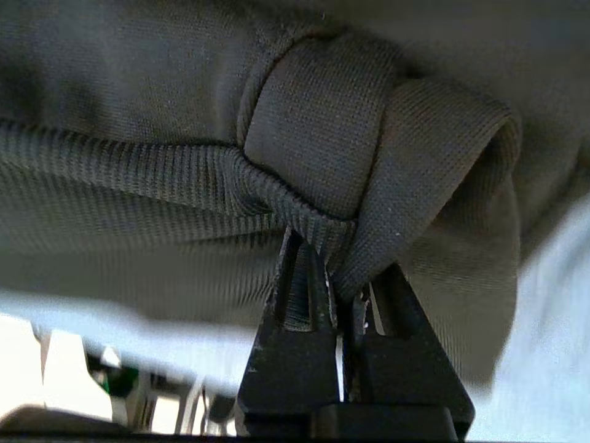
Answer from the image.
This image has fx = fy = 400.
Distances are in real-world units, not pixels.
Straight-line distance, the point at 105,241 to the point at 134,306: 0.03m.
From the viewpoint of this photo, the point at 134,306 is 0.16m away.
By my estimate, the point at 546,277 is 0.17m from the camera.
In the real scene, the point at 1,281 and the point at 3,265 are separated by 0.01m, point to point.
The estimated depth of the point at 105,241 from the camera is 0.15m.
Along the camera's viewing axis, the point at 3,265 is 0.16m out.
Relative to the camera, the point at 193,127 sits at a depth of 0.12m.
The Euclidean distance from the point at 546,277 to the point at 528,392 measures 0.07m.
